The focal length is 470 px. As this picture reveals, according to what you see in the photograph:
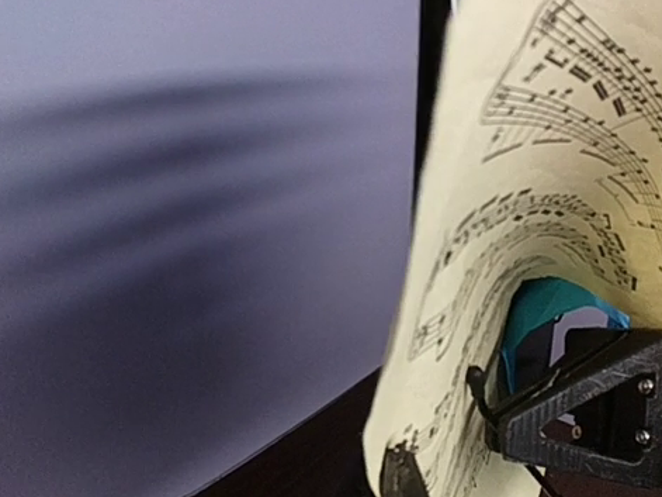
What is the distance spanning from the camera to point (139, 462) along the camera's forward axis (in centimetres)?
62.9

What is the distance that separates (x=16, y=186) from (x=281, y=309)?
460mm

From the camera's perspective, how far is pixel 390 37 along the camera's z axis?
2.570ft

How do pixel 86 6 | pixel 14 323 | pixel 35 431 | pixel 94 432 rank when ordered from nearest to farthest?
pixel 86 6
pixel 14 323
pixel 35 431
pixel 94 432

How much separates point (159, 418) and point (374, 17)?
72.9 centimetres

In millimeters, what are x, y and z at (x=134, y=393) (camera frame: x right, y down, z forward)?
(-277, 202, 604)

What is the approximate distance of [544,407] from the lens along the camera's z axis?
14.8 cm

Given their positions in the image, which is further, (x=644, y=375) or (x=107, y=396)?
(x=107, y=396)

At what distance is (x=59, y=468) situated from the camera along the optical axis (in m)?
0.535

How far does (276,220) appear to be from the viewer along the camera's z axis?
0.719 meters

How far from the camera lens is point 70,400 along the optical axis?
53.5 cm

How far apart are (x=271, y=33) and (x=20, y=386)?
567mm

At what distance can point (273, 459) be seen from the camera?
0.789 meters

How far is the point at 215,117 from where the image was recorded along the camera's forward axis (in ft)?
1.928

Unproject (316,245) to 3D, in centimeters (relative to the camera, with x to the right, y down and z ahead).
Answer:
(-2.4, -0.5, 79.7)

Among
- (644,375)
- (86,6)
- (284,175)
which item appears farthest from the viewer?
(284,175)

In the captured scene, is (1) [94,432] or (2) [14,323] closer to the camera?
(2) [14,323]

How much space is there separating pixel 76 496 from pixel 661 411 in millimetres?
711

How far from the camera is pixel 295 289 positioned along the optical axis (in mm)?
790

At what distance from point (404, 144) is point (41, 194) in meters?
0.661

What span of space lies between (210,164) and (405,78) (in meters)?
0.440

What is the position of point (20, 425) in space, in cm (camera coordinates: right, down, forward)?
(-39.8, 22.5, 48.8)

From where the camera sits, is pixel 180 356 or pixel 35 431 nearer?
pixel 35 431
